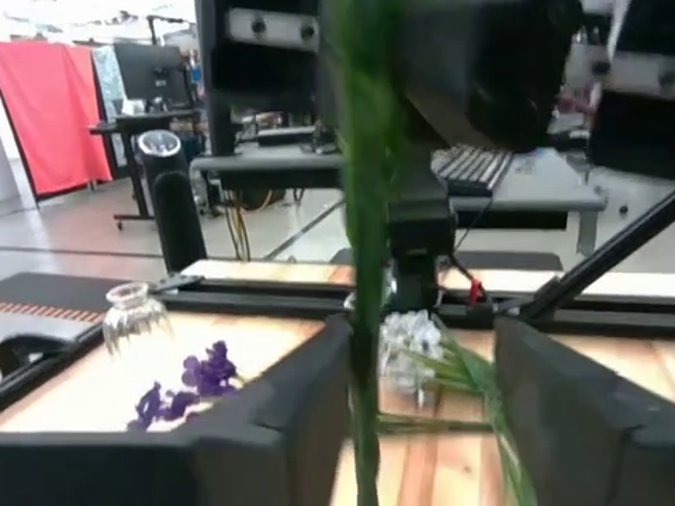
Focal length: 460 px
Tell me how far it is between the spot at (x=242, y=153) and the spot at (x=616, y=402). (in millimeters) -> about 998 mm
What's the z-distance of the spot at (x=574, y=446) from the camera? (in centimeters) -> about 6.7 cm
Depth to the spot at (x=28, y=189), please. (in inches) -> about 202.0 in
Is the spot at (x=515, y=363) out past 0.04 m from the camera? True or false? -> true
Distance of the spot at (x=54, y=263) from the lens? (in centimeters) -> about 367.9 cm
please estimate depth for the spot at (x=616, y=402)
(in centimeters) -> about 6.1 cm
